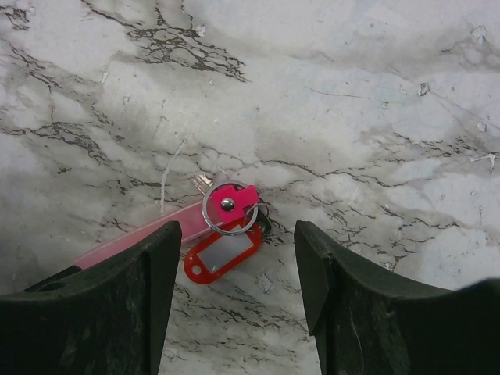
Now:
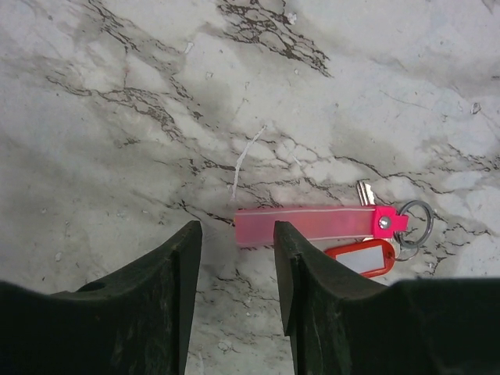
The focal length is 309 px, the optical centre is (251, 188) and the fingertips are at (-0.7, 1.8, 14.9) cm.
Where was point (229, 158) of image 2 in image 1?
[153, 175]
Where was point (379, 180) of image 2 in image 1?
[314, 179]
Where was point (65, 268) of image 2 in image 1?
[20, 286]
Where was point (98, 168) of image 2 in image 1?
[38, 197]
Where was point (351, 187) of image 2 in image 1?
[284, 191]
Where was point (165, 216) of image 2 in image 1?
[101, 234]
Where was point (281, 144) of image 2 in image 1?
[203, 155]
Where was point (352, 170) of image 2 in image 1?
[283, 173]
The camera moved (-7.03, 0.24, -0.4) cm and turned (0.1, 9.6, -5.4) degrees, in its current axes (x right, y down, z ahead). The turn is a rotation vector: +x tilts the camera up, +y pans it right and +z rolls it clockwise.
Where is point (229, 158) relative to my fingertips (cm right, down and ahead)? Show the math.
Match in image 1: (153, 175)
Lens distortion: small
Corrected for the turn = (153, 175) rotated by (-0.1, -9.6, 5.4) degrees = (94, 162)
Disparity in x = 94 - 229 = -135 px
Pixels from centre = 94 - 251 = -157 px
Depth = (focal length · move right - pixels from centre · move ahead) / disparity = (309 · (-7.03) - (-157) · (-0.4)) / (-135) = (-2172.27 - 62.8) / (-135) = -2235.07 / (-135) = 16.6 cm
Right of the camera = (x - centre x) · depth / focal length = (229 - 251) · 16.6 / 309 = -1.2 cm
Down from the camera = (y - centre y) · depth / focal length = (158 - 188) · 16.6 / 309 = -1.6 cm
Offset = (right, down, depth) - fingertips = (-1.2, -1.6, 16.6) - (-0.7, 1.8, 14.9) = (-0.5, -3.4, 1.7) cm
Would the fingertips close on that exact spot? no
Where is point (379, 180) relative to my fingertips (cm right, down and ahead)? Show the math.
Match in image 1: (314, 179)
Lens distortion: small
Corrected for the turn = (314, 179) rotated by (-0.1, -9.6, 5.4) degrees = (262, 183)
Disparity in x = 262 - 379 = -117 px
Pixels from centre = 262 - 251 = 11 px
Depth = (focal length · move right - pixels from centre · move ahead) / disparity = (309 · (-7.03) - 11 · (-0.4)) / (-117) = (-2172.27 - (-4.4)) / (-117) = -2167.87 / (-117) = 18.5 cm
Right of the camera = (x - centre x) · depth / focal length = (379 - 251) · 18.5 / 309 = 7.7 cm
Down from the camera = (y - centre y) · depth / focal length = (180 - 188) · 18.5 / 309 = -0.5 cm
Offset = (right, down, depth) - fingertips = (7.7, -0.5, 18.5) - (-0.7, 1.8, 14.9) = (8.4, -2.3, 3.6) cm
Would the fingertips close on that exact spot? no
